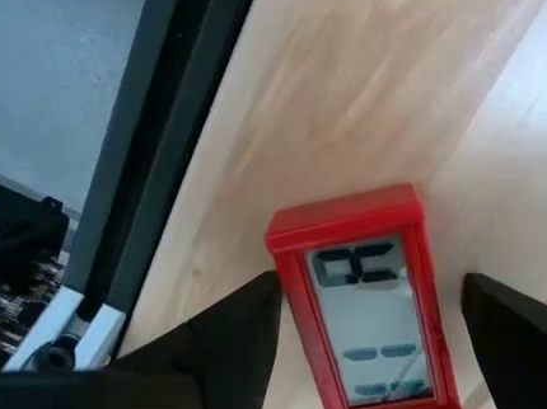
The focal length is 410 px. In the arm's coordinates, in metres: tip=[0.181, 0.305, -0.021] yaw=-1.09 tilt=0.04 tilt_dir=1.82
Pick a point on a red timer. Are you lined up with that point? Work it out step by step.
Red timer: at (365, 311)
Where the gripper would land: (374, 289)
Gap right in the image ≈ -0.003 m
Gap up in the image ≈ 0.005 m (measured parallel to the ground, though from here the point appears below the landing spot)
Image right, in the arm's axes = (cos(yaw), sin(yaw)) = (cos(-1.09), sin(-1.09)) = (0.462, -0.887)
Image up, in the arm's axes = (-sin(yaw), cos(yaw)) = (0.887, 0.462)
Move = gap right × image right + gap up × image up = -0.003 × (0.462, -0.887) + 0.005 × (0.887, 0.462) = (0.003, 0.005) m
Goal = tip + move = (0.181, 0.305) + (0.003, 0.005) = (0.184, 0.310) m
Length of the move = √(0.003² + 0.005²) = 0.006 m
Lined up (within 0.02 m)? 0.006 < 0.02, so yes
